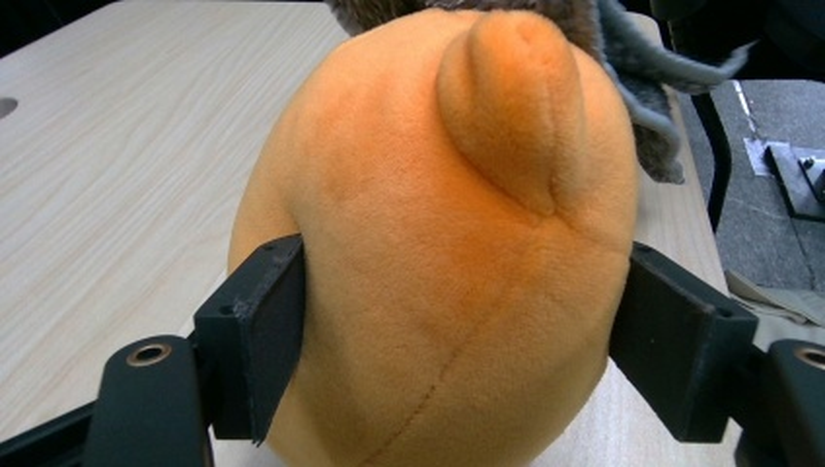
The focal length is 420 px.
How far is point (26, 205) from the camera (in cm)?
25.5
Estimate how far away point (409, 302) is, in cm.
7.4
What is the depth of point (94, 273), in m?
0.214
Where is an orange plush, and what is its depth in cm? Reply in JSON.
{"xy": [444, 170], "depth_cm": 7.1}
